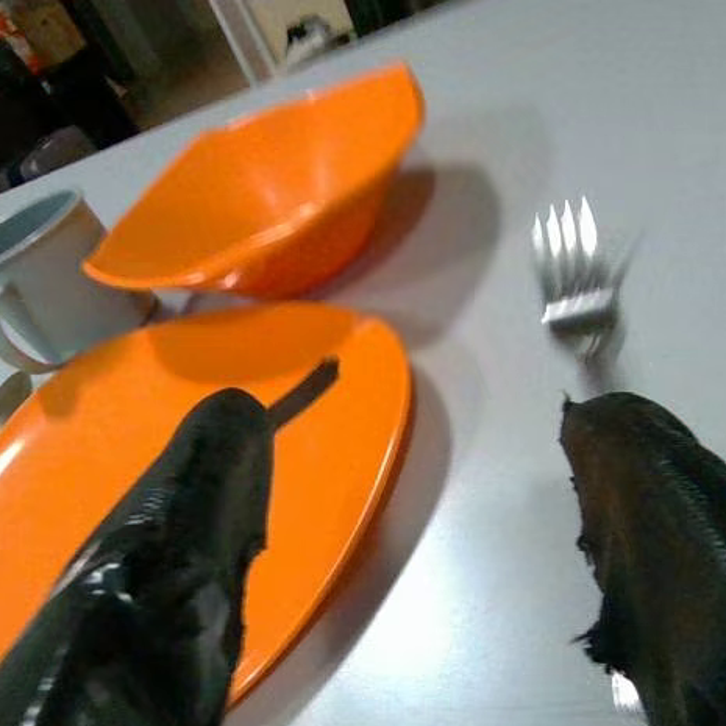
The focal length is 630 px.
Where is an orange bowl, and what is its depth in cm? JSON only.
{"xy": [272, 199], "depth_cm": 39.8}
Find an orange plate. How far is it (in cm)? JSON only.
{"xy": [88, 433], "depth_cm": 31.1}
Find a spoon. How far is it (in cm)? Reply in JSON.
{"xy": [11, 394], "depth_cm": 36.1}
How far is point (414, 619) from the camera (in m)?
0.178
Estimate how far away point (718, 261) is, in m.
0.230
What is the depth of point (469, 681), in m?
0.161
